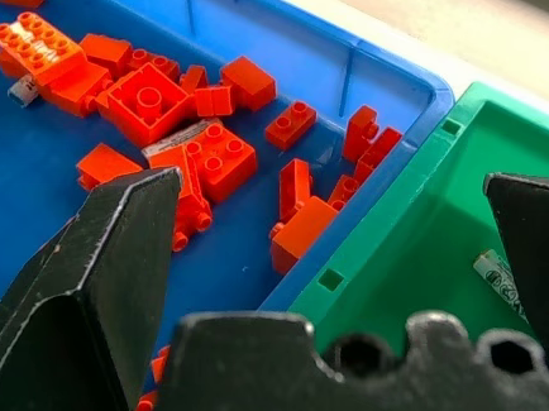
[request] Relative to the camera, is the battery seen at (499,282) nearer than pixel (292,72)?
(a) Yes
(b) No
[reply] (a) Yes
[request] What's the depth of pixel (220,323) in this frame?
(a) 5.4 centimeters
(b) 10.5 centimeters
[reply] (a) 5.4 centimeters
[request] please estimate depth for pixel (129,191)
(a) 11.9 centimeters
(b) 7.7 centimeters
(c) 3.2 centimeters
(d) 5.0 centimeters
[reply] (b) 7.7 centimeters
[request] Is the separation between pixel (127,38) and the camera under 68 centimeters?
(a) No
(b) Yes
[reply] (b) Yes
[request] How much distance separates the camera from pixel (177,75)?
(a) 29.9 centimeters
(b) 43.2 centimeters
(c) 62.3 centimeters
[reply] (a) 29.9 centimeters
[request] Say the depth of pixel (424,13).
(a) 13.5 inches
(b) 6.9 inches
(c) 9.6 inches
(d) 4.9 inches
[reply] (a) 13.5 inches
